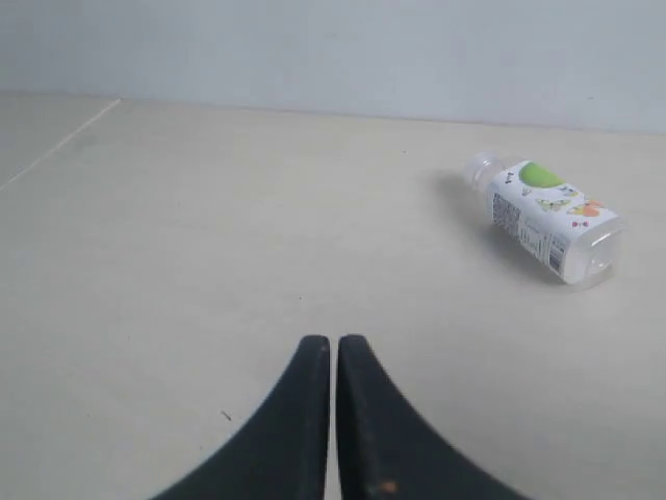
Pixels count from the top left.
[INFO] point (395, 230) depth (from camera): 22.8 inches
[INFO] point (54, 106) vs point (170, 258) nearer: point (170, 258)
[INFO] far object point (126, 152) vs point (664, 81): point (126, 152)
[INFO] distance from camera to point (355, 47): 27.0 inches
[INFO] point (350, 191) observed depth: 25.5 inches
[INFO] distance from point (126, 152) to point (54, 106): 12.9 inches
